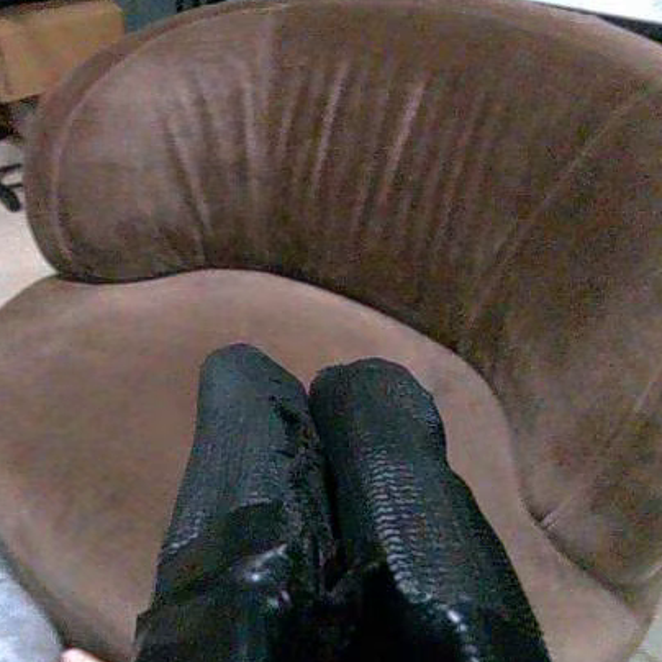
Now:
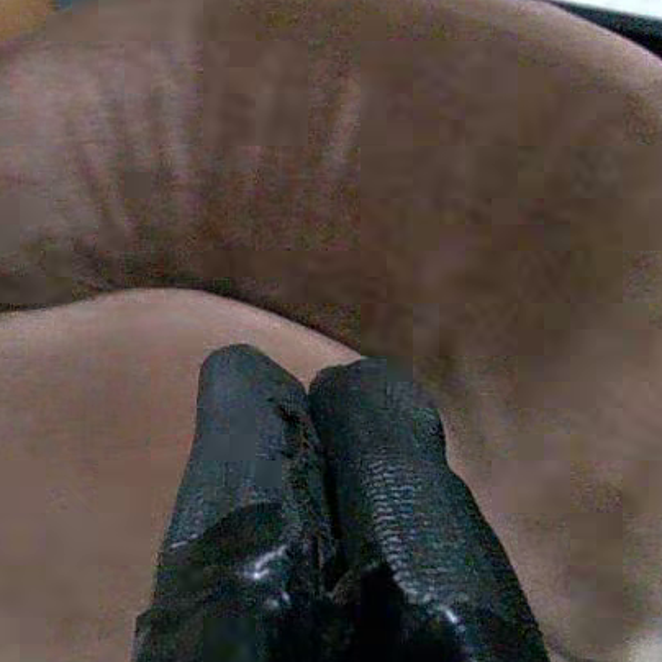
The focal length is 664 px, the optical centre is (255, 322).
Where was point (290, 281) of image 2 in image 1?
[351, 263]
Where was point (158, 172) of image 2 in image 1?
[236, 163]
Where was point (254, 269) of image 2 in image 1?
[318, 252]
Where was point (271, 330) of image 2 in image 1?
[332, 306]
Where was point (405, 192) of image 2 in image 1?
[459, 181]
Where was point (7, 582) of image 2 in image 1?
[111, 491]
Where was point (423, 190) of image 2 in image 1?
[475, 180]
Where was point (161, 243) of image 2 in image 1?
[234, 228]
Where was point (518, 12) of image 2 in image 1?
[565, 23]
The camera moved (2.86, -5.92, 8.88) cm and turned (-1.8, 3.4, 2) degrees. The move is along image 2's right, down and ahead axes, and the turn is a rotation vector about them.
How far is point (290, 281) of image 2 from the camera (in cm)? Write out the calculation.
Match in image 1: (351, 263)
Lens distortion: small
With the camera's turn undone = (351, 263) rotated by (1.8, -3.4, -2) degrees = (309, 240)
Disparity in y = 240 − 281 = -41 px
Pixels from centre = 240 − 322 = -82 px
Depth = (focal length × move down − pixels from centre × move ahead) ÷ disparity = (664 × (-5.92) − (-82) × 8.88) ÷ (-41) = (-3930.88 − (-728.16)) ÷ (-41) = -3202.72 ÷ (-41) = 78.1 cm
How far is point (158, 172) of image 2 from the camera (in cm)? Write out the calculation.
Match in image 1: (236, 163)
Lens distortion: small
With the camera's turn undone = (236, 163) rotated by (1.8, -3.4, -2) degrees = (190, 142)
Disparity in x = 190 − 158 = 32 px
Pixels from centre = 190 − 255 = -65 px
Depth = (focal length × move right − pixels from centre × move ahead) ÷ disparity = (664 × 2.86 − (-65) × 8.88) ÷ 32 = (1899.04 − (-577.2)) ÷ 32 = 2476.24 ÷ 32 = 77.4 cm
